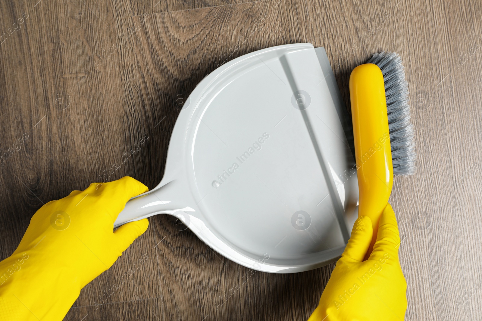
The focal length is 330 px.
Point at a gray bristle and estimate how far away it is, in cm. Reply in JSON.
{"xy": [397, 111], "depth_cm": 34.5}
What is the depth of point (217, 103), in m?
0.34
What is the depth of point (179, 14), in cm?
36.4
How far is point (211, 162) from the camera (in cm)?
33.7
